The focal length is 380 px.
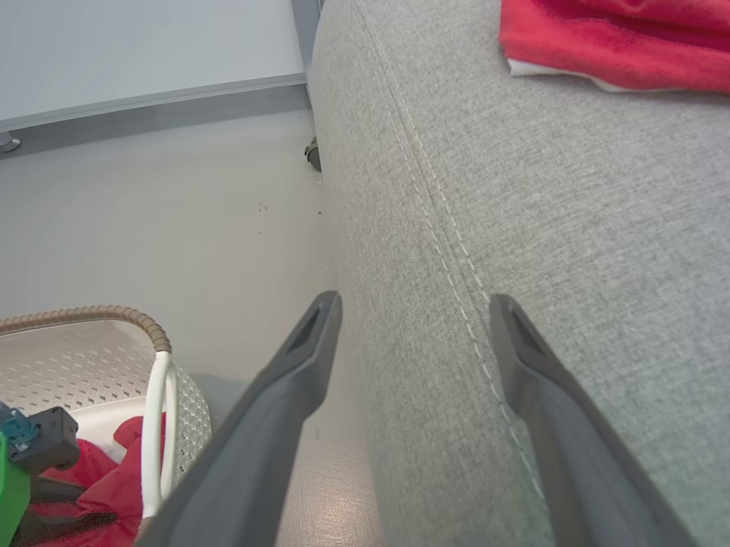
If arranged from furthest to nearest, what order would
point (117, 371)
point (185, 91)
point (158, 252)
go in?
point (185, 91), point (158, 252), point (117, 371)

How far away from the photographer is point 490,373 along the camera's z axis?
4.20 inches

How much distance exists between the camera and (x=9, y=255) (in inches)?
22.97

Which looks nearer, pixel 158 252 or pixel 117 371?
pixel 117 371

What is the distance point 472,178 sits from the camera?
0.133 metres

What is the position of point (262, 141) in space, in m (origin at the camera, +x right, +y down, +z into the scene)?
(-0.185, -0.241, 0.694)

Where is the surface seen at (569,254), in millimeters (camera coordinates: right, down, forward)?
(61, -6, 105)

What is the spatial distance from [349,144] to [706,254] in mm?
166

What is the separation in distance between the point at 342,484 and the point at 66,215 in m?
0.600

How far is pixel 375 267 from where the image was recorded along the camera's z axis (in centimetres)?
16.2

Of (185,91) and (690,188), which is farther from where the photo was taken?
(185,91)

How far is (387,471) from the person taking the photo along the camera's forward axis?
14.4 cm

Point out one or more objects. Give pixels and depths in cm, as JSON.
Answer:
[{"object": "wall baseboard", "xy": [104, 105], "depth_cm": 66.6}, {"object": "grey seat", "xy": [636, 266], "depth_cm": 9.6}]

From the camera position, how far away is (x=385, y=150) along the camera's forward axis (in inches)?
6.77

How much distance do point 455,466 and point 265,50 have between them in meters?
0.726

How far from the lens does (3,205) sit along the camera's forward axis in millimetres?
650

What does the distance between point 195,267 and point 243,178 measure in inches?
7.27

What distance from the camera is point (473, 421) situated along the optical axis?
108mm
